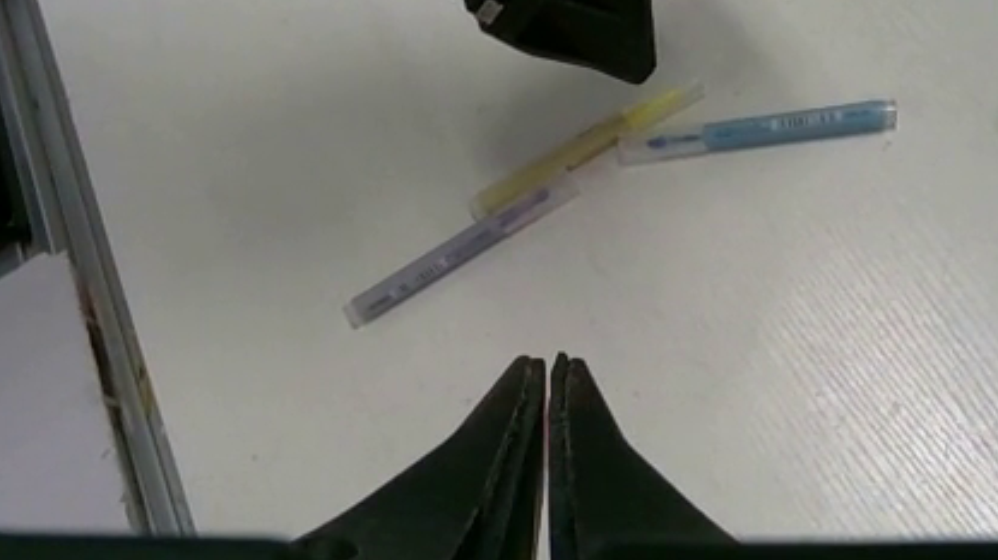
Q1. In the camera view, which side of the blue pen located at (854, 118), left or right, faces away from the gripper?
A1. Right

Q2. Which has fewer pixel columns between it and the image's right edge: the yellow pen located at (645, 116) or the blue pen located at (854, 118)?
A2. The blue pen

